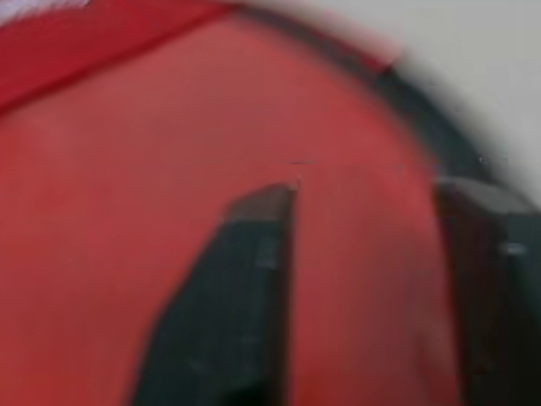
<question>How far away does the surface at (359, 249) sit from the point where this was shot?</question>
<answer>12.9cm.</answer>
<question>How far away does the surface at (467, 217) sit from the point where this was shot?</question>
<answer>9.0cm.</answer>
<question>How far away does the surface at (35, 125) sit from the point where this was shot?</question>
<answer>17.5cm.</answer>
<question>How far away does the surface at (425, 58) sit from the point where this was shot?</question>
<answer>17.5cm.</answer>
